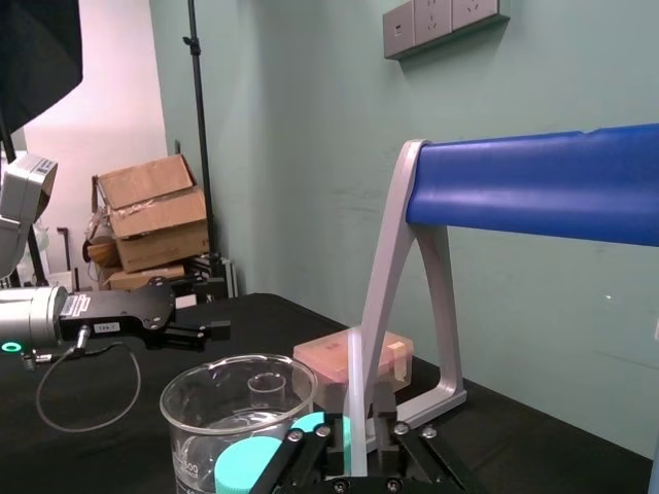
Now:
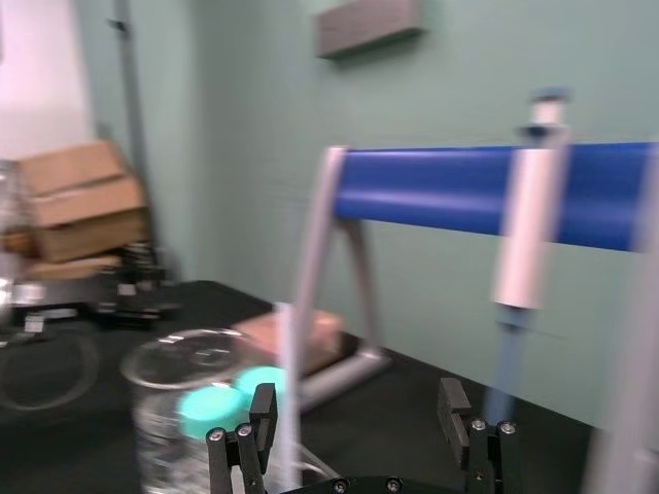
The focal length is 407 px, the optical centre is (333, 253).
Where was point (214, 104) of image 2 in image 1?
[278, 115]
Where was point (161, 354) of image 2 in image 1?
[206, 382]
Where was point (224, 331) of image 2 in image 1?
[279, 358]
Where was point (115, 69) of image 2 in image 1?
[188, 88]
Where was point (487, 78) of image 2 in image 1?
[586, 64]
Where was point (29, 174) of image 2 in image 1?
[108, 189]
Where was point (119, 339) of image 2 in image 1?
[175, 353]
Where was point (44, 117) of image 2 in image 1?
[126, 137]
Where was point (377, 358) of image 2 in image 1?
[452, 391]
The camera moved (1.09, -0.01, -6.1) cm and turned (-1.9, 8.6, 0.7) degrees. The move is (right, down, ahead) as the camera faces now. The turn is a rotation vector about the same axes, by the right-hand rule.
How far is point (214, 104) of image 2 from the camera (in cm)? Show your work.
In image 1: (278, 115)
Lens distortion: small
Corrected for the turn = (278, 115) rotated by (1.9, -8.6, -0.7) degrees = (211, 96)
Disparity in y = 96 - 104 = -8 px, too small to triangulate
Estimated depth ≈ 130.0 cm
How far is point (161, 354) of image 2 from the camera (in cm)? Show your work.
In image 1: (206, 382)
Lens distortion: small
Corrected for the turn = (206, 382) rotated by (1.9, -8.6, -0.7) degrees = (138, 377)
Disparity in x = 138 - 161 = -23 px
Pixels from centre = 138 - 333 = -195 px
Depth = (focal length * move right - pixels from centre * move ahead) / disparity = (407 * 1.09 - (-195) * (-6.1)) / (-23) = (443.63 - 1189.5) / (-23) = -745.87 / (-23) = 32.4 cm
